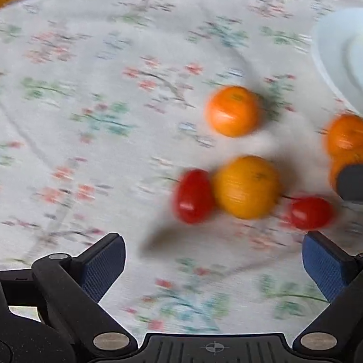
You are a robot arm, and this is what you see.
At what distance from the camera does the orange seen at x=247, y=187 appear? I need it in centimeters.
That's 17.2 cm.
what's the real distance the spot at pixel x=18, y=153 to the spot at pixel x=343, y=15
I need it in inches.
Best guess: 11.9 in.
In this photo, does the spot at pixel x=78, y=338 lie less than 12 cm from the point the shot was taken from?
yes
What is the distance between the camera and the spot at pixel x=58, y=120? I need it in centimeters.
Looks like 22.4 cm.
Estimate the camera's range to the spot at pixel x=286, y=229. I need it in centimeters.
Depth: 18.6 cm.
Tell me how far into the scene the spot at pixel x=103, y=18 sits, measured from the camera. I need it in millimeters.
About 282 mm from the camera.
